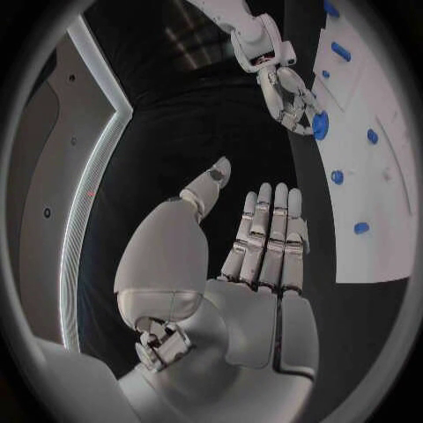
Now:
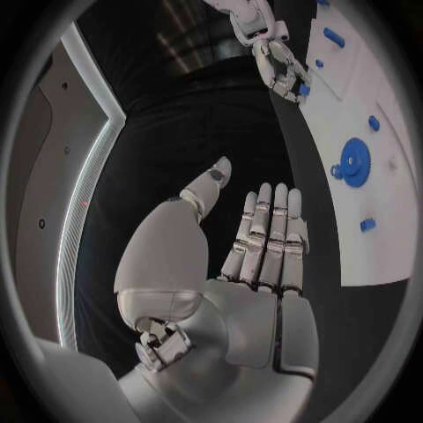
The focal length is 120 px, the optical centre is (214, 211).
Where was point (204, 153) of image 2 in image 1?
[210, 150]
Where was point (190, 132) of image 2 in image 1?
[197, 128]
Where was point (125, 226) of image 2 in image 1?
[131, 217]
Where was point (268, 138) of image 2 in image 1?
[273, 138]
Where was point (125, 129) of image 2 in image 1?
[132, 121]
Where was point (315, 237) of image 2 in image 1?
[314, 237]
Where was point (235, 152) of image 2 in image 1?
[239, 150]
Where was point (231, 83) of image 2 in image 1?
[238, 81]
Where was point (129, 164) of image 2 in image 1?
[136, 157]
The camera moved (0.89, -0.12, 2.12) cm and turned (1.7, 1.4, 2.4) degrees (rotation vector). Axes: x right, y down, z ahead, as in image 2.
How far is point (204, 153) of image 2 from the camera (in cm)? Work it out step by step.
In image 1: (210, 150)
Lens distortion: too large to triangulate
Depth by eye: about 74.6 cm
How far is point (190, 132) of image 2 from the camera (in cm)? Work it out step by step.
In image 1: (197, 128)
Lens distortion: too large to triangulate
Depth by eye: about 83.7 cm
